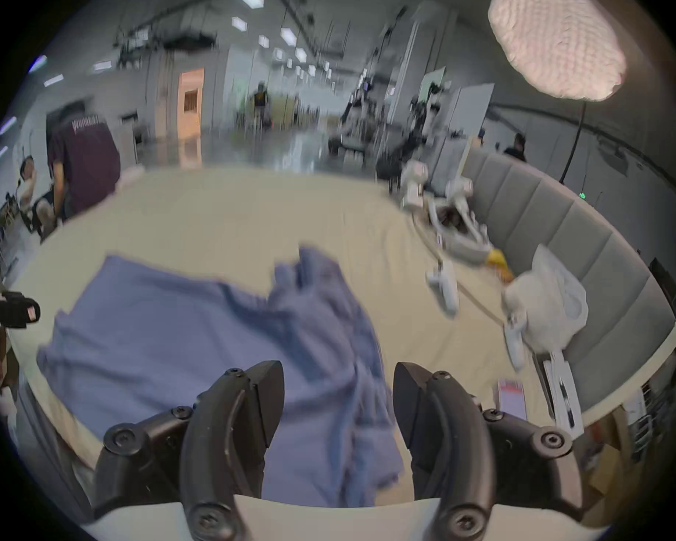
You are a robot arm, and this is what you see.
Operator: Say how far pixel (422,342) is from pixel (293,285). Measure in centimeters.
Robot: approximately 24.4 cm
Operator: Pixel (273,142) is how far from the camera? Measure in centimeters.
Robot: approximately 408.5 cm
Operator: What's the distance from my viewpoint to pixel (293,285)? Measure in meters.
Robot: approximately 0.348 m
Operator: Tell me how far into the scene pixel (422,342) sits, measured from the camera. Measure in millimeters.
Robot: approximately 332 mm
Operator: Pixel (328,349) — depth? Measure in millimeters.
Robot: approximately 273 mm
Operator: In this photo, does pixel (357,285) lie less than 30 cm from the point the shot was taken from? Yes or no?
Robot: no
